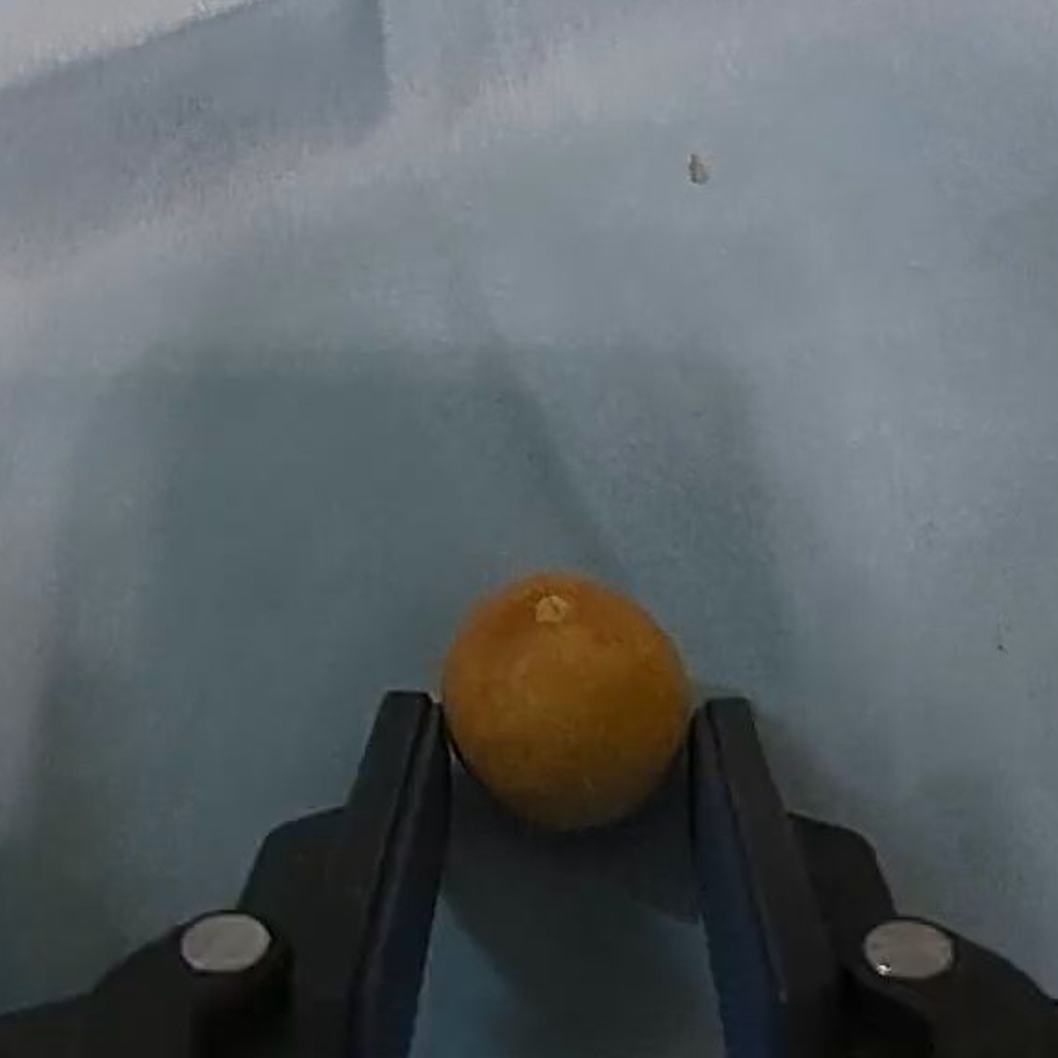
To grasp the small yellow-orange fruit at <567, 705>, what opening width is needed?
Around 2.6 centimeters

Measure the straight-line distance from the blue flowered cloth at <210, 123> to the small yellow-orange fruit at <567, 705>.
Around 10.1 centimeters

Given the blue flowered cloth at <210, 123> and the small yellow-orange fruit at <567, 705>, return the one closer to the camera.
The small yellow-orange fruit

